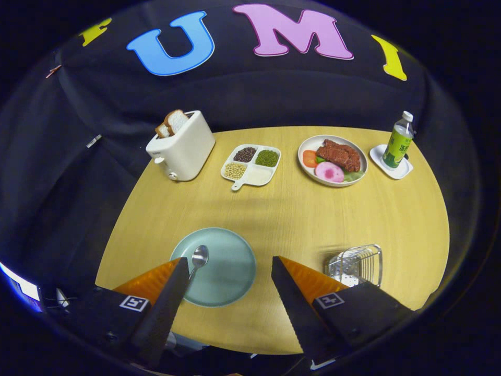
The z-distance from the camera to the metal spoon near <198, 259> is 343 mm.
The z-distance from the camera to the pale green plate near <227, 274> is 310 mm.
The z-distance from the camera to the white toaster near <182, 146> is 446 mm.
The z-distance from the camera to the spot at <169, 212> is 467 mm.
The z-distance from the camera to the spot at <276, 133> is 620 mm.
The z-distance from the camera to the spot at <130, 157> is 829 mm.
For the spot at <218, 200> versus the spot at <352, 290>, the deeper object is the spot at <218, 200>.
